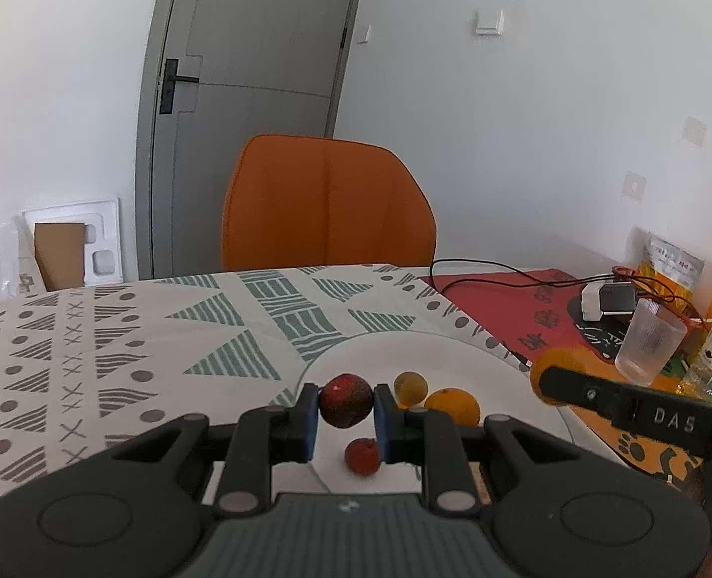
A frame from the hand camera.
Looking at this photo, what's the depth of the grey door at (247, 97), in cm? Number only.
137.2
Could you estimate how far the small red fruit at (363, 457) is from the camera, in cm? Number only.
21.4
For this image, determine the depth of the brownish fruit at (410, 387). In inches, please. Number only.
11.0
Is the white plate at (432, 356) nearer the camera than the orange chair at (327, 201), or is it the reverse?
white plate
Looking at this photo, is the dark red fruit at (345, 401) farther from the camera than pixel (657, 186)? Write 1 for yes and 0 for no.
0
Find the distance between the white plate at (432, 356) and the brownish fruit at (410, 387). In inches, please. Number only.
1.8
